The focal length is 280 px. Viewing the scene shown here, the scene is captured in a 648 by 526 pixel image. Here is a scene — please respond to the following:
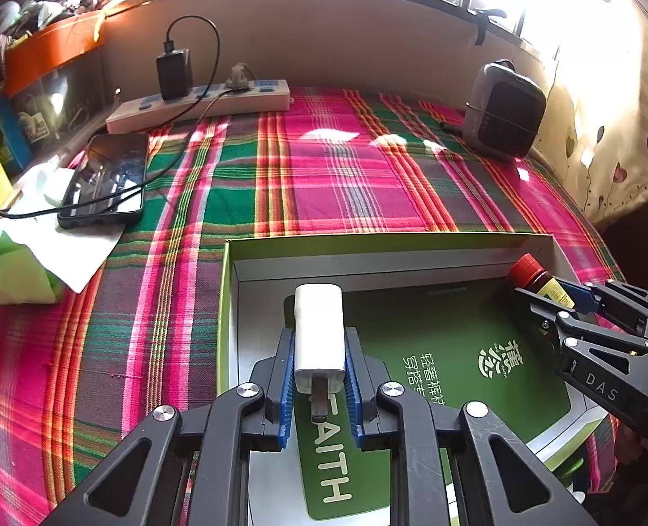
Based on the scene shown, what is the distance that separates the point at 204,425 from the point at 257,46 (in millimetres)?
509

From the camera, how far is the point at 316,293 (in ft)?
0.380

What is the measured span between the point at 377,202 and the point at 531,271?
0.130 meters

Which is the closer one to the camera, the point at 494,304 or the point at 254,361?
the point at 254,361

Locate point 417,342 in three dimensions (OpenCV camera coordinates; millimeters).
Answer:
(52, 44, 143)

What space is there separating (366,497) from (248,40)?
56.2 centimetres

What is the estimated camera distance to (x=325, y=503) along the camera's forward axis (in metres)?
0.087

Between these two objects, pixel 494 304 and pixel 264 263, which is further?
pixel 494 304

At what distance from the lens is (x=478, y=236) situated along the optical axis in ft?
0.510

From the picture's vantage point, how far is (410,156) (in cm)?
27.5

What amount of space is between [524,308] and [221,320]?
0.577 ft

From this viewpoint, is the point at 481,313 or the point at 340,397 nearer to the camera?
the point at 340,397

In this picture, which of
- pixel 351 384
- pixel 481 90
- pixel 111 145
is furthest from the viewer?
pixel 481 90

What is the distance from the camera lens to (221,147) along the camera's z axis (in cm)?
24.5

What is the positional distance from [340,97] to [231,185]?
0.273 meters

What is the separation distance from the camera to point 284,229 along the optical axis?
184mm

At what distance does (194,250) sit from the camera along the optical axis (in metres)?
0.164

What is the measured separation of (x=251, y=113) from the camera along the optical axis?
300mm

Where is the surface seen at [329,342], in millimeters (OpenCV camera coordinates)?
(2, 30, 103)

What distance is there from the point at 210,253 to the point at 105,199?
4.16 inches

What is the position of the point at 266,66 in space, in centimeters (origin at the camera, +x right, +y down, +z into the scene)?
(-9.6, -34.0, 38.0)

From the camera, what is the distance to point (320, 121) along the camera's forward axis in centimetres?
30.0

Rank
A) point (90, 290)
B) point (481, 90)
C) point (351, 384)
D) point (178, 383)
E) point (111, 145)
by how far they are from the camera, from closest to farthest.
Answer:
1. point (351, 384)
2. point (178, 383)
3. point (90, 290)
4. point (111, 145)
5. point (481, 90)
